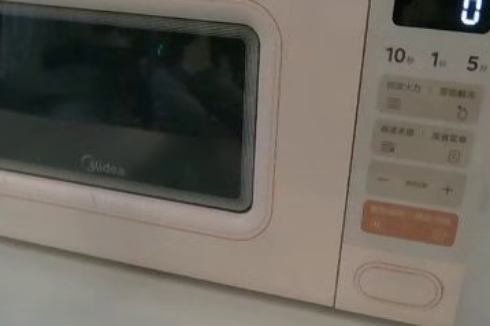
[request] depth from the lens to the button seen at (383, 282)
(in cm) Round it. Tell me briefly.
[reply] 36 cm or so.
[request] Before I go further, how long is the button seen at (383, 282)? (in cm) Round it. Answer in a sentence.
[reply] It's 6 cm long.
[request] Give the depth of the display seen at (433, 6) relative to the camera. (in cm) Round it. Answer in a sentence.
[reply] It's roughly 29 cm from the lens.
